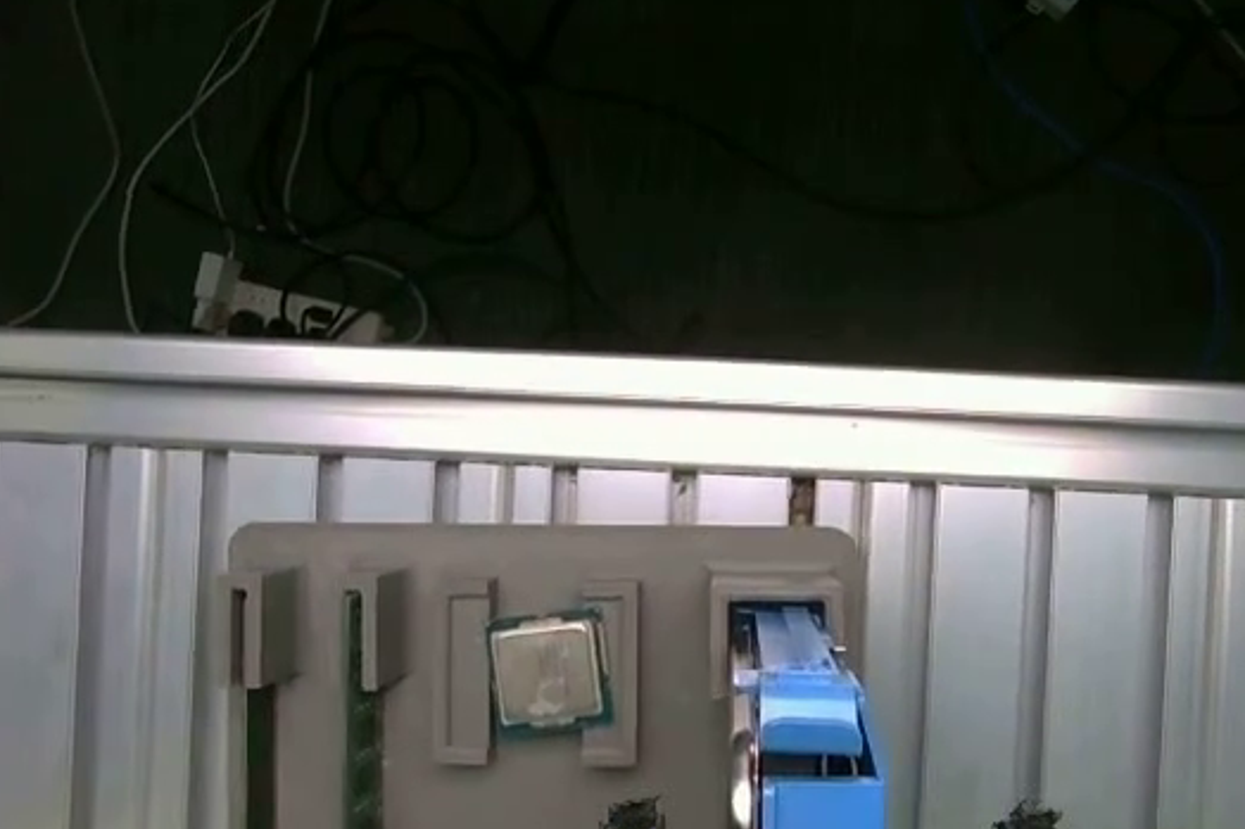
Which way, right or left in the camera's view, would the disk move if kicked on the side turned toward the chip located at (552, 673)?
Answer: right
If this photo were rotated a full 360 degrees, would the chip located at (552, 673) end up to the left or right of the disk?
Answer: left
